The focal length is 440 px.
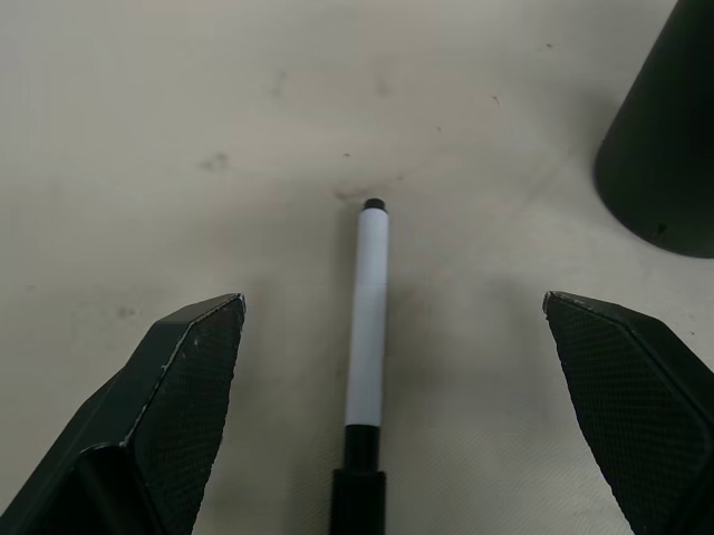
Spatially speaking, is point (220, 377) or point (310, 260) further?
point (310, 260)

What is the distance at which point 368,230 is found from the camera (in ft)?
0.424

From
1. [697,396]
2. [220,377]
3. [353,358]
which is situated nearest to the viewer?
[697,396]

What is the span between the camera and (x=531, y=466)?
0.101 m

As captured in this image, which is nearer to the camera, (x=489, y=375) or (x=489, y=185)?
(x=489, y=375)

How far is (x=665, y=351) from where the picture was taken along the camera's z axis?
0.224 ft

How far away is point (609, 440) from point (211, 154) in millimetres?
142

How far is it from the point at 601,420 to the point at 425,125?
115mm

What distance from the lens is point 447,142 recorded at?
6.11 inches

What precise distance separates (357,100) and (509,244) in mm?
80

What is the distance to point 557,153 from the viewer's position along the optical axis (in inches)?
6.02

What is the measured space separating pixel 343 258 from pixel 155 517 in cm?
8.5

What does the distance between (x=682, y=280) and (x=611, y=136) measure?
0.049 metres

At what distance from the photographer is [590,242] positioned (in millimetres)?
136

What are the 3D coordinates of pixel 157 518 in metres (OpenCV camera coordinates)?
(-0.028, 0.035, 0.061)

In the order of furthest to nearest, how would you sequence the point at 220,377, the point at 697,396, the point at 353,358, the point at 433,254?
1. the point at 433,254
2. the point at 353,358
3. the point at 220,377
4. the point at 697,396

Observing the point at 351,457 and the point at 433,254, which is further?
the point at 433,254

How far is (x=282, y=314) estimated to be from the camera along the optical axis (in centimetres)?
12.3

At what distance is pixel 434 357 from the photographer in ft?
0.381

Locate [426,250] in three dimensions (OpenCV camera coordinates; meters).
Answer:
(0.021, -0.007, 0.133)

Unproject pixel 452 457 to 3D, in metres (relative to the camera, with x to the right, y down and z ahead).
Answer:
(0.023, 0.044, 0.104)

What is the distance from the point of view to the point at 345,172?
0.489 feet

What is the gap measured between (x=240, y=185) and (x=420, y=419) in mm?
93
